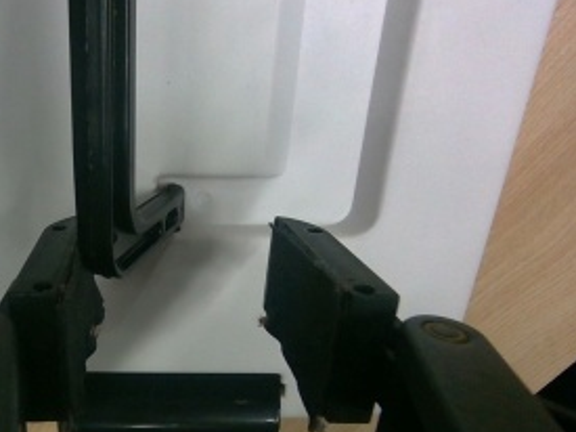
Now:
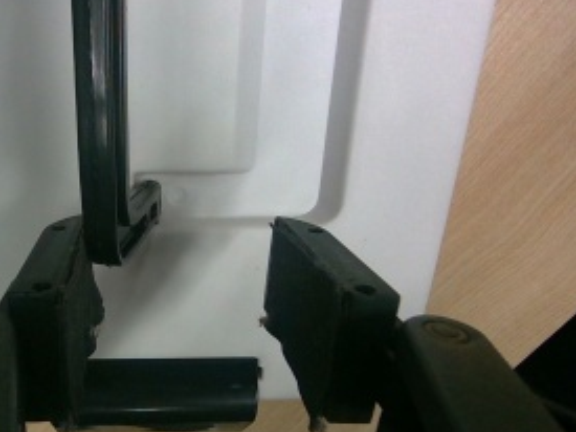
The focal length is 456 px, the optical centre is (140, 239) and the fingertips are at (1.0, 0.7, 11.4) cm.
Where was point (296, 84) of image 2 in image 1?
[334, 84]
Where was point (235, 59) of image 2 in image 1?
[271, 57]
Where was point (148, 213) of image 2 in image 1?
[164, 218]
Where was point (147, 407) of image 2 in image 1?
[156, 423]
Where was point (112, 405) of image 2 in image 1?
[117, 420]
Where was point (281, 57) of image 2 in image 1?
[319, 54]
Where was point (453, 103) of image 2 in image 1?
[505, 105]
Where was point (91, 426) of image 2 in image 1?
out of view
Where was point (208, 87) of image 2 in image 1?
[239, 85]
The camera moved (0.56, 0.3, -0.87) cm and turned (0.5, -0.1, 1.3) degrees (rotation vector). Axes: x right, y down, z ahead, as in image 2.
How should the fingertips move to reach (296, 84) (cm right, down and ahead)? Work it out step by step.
Same point in image 1: (334, 84)
Lens distortion: small
With the camera's turn undone = (334, 84) rotated by (-0.5, 0.1, -1.3) degrees = (331, 84)
Parallax in x = 331 − 296 = 35 px
Pixels from centre = 331 − 140 = 191 px
Depth = (focal length × move right − pixels from centre × move ahead) / parallax = (456 × 0.56 − 191 × (-0.87)) / 35 = (255.36 − (-166.17)) / 35 = 421.53 / 35 = 12.0 cm
Right of the camera = (x − centre x) × depth / focal length = (296 − 140) × 12.0 / 456 = 4.1 cm
Down from the camera = (y − centre y) × depth / focal length = (84 − 239) × 12.0 / 456 = -4.1 cm
Offset = (right, down, depth) − fingertips = (4.1, -4.1, 12.0) − (1.0, 0.7, 11.4) = (3.1, -4.8, 0.6) cm
Between the fingers? no
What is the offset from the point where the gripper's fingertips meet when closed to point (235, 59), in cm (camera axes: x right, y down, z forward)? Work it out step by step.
Same point in image 1: (271, 57)
Lens distortion: small
With the camera's turn undone = (271, 57) rotated by (-0.5, 0.1, -1.3) degrees = (267, 59)
Parallax in x = 267 − 235 = 32 px
Pixels from centre = 267 − 140 = 127 px
Depth = (focal length × move right − pixels from centre × move ahead) / parallax = (456 × 0.56 − 127 × (-0.87)) / 32 = (255.36 − (-110.49)) / 32 = 365.85 / 32 = 11.4 cm
Right of the camera = (x − centre x) × depth / focal length = (235 − 140) × 11.4 / 456 = 2.4 cm
Down from the camera = (y − centre y) × depth / focal length = (59 − 239) × 11.4 / 456 = -4.5 cm
Offset = (right, down, depth) − fingertips = (2.4, -4.5, 11.4) − (1.0, 0.7, 11.4) = (1.4, -5.2, 0.0) cm
Between the fingers? no
